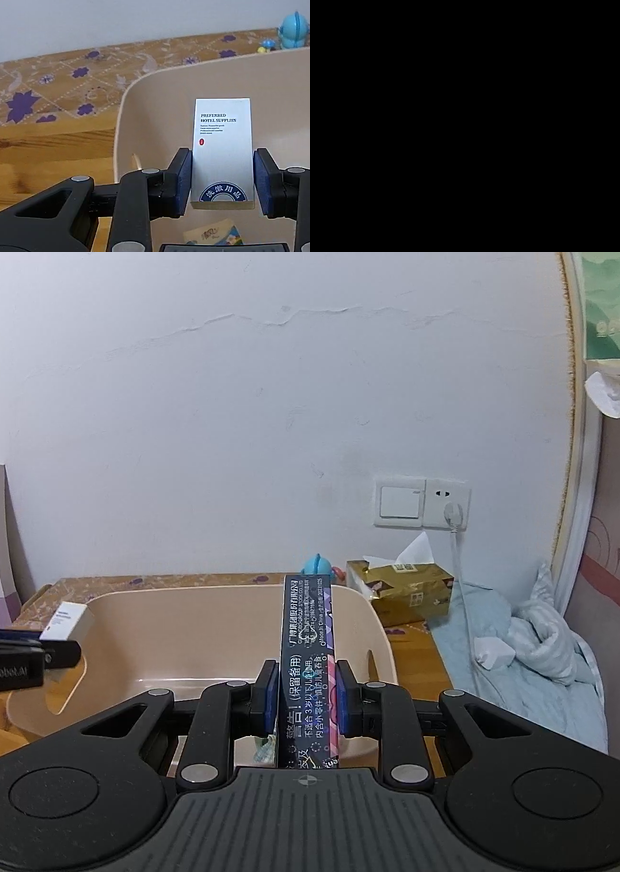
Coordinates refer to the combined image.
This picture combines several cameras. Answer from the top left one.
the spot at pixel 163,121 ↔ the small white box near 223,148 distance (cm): 18
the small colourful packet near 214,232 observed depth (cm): 26
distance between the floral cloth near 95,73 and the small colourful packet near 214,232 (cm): 35
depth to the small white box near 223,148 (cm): 15
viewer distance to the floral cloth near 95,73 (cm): 52
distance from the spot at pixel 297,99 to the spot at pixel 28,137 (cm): 35
